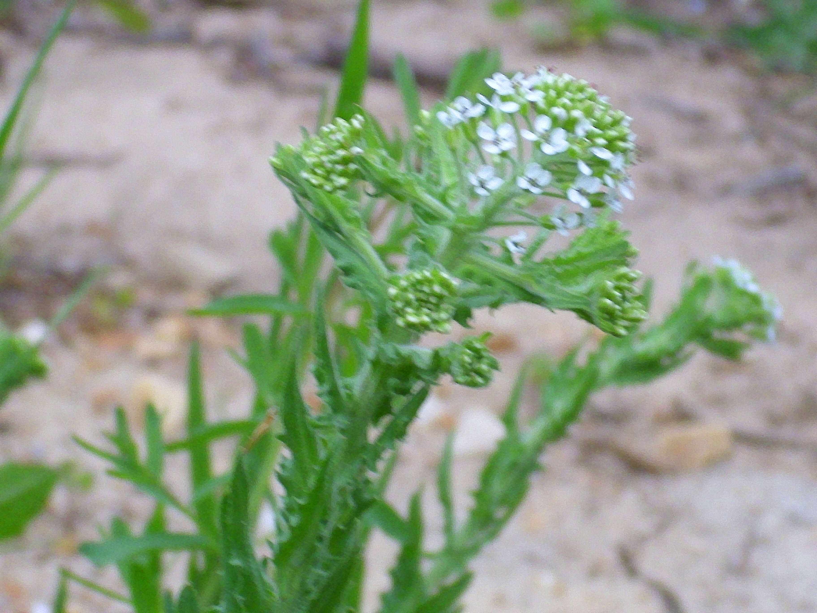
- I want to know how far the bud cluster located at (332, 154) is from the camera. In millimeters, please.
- 156 millimeters.
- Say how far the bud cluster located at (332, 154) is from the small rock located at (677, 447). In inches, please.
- 7.2 inches.
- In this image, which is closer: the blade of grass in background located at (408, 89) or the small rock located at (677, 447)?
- The blade of grass in background.
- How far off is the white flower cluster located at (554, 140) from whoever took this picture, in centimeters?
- 15.2 centimeters.
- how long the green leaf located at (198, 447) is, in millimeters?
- 31 millimeters.
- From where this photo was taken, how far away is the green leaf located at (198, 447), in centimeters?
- 21.7 centimeters.
